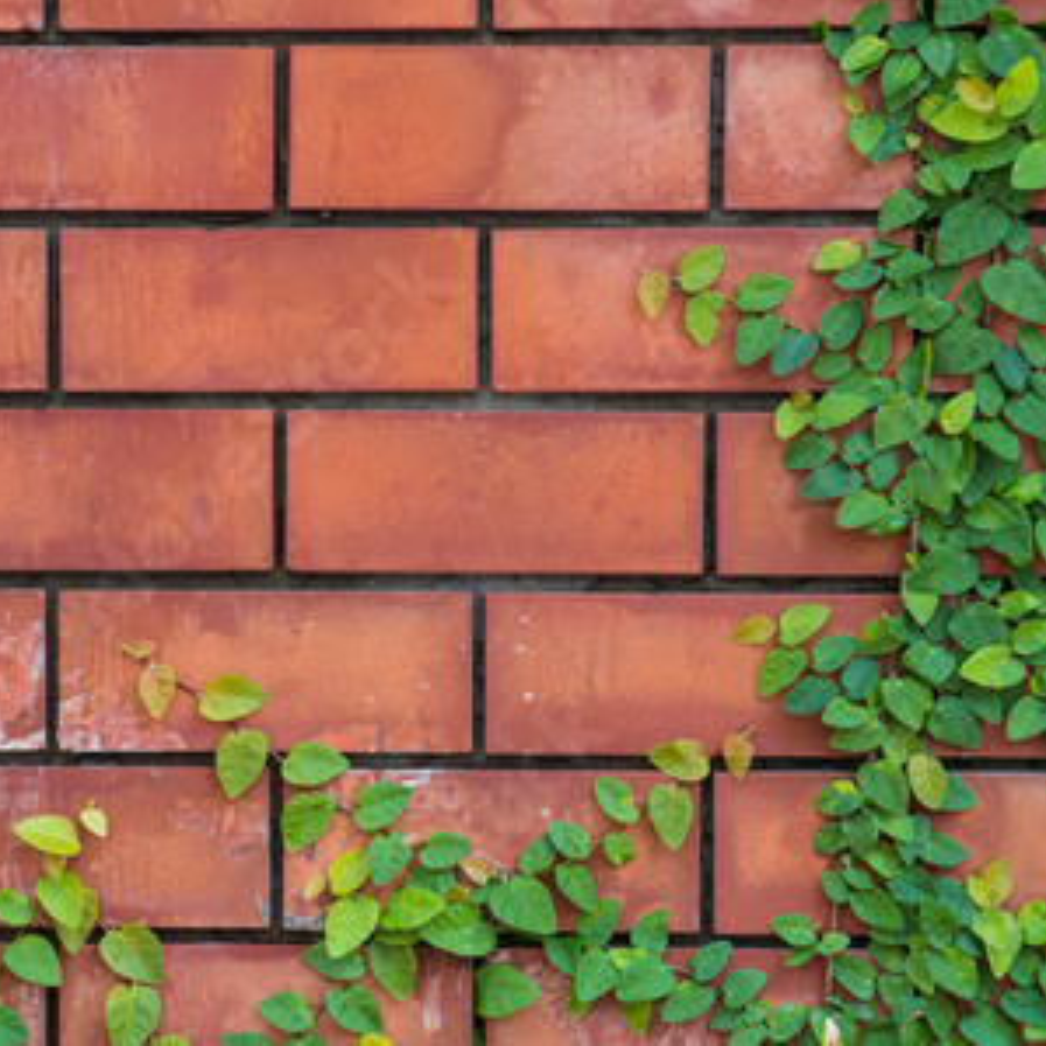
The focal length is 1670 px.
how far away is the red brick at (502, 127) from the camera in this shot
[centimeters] approximately 82.3cm
